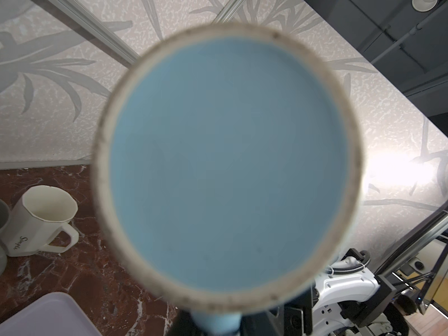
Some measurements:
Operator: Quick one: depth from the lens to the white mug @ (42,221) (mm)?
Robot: 319mm.
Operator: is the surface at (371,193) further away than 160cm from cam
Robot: No.
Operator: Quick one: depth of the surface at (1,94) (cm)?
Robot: 38cm.
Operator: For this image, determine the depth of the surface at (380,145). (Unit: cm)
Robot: 68cm.
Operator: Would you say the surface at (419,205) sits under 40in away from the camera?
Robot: Yes.
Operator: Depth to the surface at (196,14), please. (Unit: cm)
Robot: 62cm.
